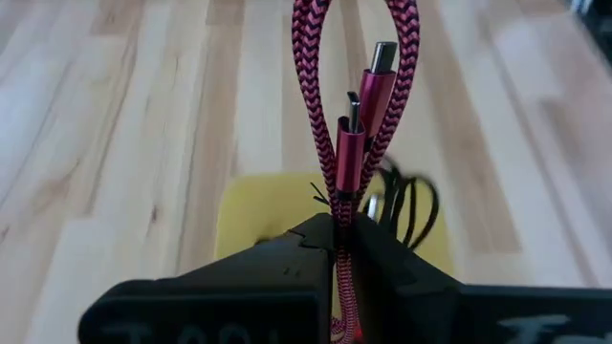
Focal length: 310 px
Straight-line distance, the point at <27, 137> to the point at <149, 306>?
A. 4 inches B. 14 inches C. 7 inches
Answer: B.
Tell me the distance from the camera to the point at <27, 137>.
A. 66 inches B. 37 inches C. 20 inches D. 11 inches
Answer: D.
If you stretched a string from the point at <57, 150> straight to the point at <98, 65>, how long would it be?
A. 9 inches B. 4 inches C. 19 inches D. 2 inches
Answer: B.
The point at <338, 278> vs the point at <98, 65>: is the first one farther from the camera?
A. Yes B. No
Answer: B.
